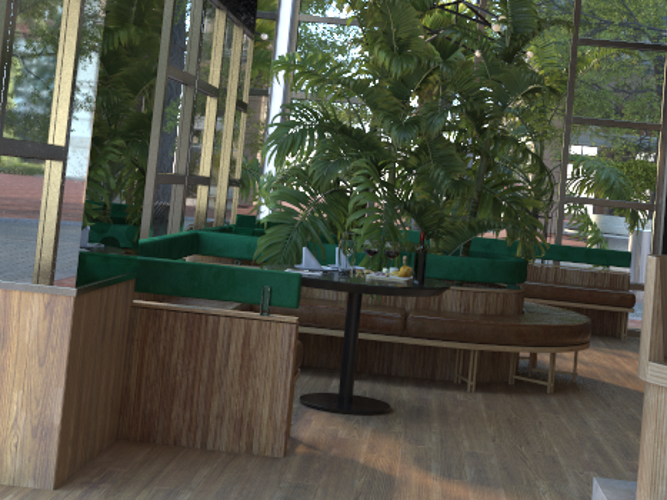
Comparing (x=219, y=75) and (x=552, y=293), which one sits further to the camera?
(x=552, y=293)

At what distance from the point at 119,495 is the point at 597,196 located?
8.77m

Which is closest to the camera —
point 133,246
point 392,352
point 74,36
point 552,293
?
point 74,36

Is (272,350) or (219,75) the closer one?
(272,350)

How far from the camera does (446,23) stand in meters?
13.0

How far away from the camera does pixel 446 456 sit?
6.40 meters

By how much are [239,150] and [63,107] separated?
157 inches

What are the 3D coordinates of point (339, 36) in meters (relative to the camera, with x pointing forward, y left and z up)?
(13.12, -0.06, 2.23)

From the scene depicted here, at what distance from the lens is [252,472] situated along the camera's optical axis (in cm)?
569

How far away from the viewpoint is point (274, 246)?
8.72 meters

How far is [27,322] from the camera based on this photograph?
5055 millimetres

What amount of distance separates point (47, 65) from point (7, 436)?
1.46 m

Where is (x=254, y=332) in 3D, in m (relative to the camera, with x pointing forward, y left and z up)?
(6.00, 0.36, -0.37)

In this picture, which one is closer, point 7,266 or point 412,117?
point 7,266

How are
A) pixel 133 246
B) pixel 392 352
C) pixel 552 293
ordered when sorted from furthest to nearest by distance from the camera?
pixel 552 293
pixel 392 352
pixel 133 246

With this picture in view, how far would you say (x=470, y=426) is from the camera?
7259 millimetres

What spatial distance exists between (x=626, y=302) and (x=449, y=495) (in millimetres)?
7145

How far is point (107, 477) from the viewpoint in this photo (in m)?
5.35

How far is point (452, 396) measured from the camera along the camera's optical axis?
822 cm

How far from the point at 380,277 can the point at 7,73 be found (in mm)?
2905

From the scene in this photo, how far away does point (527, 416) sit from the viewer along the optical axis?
7755 mm

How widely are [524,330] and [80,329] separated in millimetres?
3986

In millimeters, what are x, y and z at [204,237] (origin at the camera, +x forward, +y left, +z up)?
(8908, 896, 90)
